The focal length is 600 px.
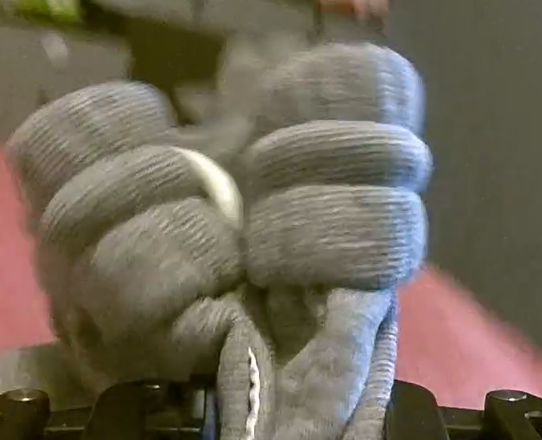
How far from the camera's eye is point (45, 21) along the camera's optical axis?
1341 mm

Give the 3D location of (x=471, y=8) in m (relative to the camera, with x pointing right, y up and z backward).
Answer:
(0.523, 0.548, -1.433)

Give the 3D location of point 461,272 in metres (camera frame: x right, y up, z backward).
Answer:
(0.463, -0.129, -1.409)

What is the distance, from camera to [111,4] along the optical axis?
1398 mm

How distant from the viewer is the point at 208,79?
1.556m

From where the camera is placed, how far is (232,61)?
1.397 m

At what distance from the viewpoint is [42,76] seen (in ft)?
4.423

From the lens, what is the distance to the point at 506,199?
131.2cm

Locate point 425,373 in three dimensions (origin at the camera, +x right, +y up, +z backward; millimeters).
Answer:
(134, -133, -497)

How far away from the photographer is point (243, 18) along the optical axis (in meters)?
1.516

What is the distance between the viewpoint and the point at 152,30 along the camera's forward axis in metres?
1.438

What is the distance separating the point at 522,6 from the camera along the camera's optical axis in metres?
1.292
